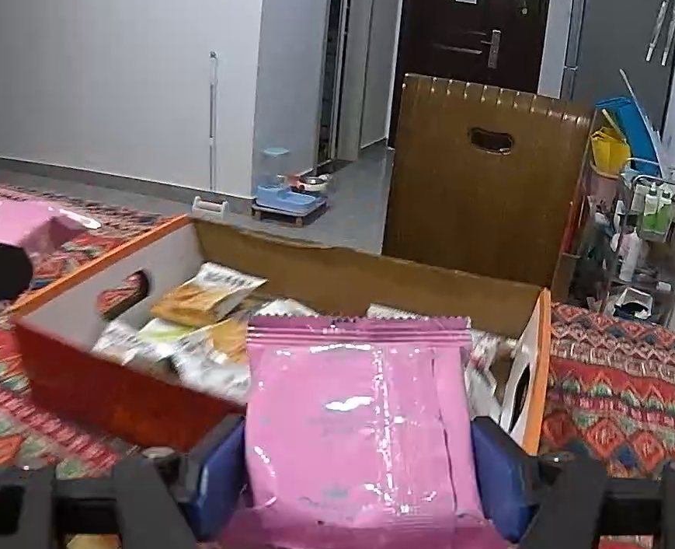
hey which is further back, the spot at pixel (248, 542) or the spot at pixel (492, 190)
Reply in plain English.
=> The spot at pixel (492, 190) is more distant.
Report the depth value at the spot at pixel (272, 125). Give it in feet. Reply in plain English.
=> Depth: 9.9 ft.
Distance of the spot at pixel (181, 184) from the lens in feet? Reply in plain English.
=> Estimated at 10.2 ft.
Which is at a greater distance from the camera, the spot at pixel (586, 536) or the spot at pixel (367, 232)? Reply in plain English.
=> The spot at pixel (367, 232) is farther.
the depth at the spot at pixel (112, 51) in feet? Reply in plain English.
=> Its depth is about 9.7 ft.
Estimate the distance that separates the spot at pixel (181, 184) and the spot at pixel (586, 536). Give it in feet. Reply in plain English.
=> 10.5 ft or so.
